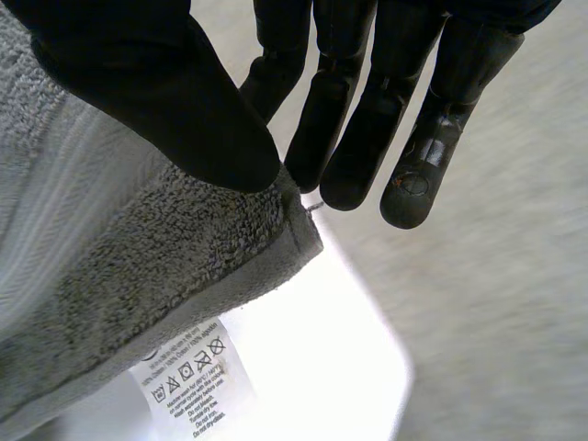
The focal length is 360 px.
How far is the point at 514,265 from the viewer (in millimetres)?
584

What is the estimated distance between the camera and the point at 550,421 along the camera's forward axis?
23.98 inches

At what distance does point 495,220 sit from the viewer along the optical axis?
58.5 centimetres

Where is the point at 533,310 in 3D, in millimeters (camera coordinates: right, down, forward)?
(397, 153, 586)

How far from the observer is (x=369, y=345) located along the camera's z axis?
649mm

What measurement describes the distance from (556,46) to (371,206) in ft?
1.175

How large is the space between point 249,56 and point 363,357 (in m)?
0.618

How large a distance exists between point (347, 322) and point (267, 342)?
0.635 ft

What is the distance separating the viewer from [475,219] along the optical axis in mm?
599

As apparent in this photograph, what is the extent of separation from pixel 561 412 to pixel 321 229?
20.12 inches

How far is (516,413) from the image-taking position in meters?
0.632

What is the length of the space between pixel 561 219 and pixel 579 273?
0.088 meters

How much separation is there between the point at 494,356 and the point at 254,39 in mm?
747

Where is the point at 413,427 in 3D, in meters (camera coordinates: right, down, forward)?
(0.253, 0.431, 0.736)

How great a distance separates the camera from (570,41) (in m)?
0.494

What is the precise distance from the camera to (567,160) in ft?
1.716

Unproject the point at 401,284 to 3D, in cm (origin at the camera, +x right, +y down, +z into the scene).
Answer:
(20.9, 12.7, 68.5)

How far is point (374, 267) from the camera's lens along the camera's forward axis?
70.3 centimetres
